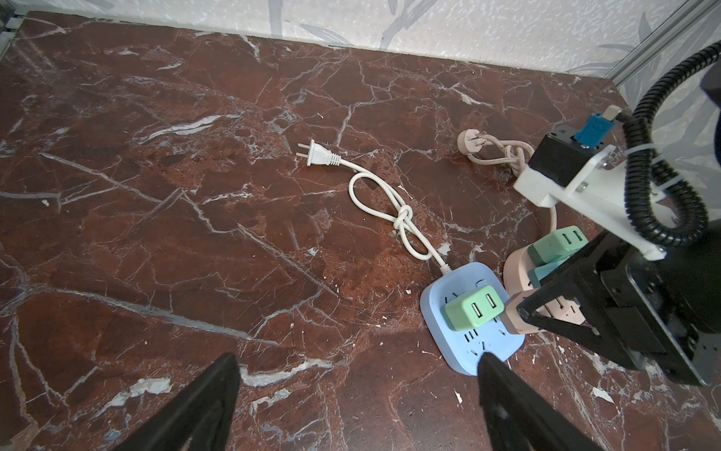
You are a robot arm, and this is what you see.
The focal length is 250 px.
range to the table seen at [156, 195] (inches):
11.5
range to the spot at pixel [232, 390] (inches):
3.6
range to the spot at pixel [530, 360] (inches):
11.9
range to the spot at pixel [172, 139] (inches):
12.7
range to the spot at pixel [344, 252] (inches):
12.2
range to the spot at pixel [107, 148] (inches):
11.9
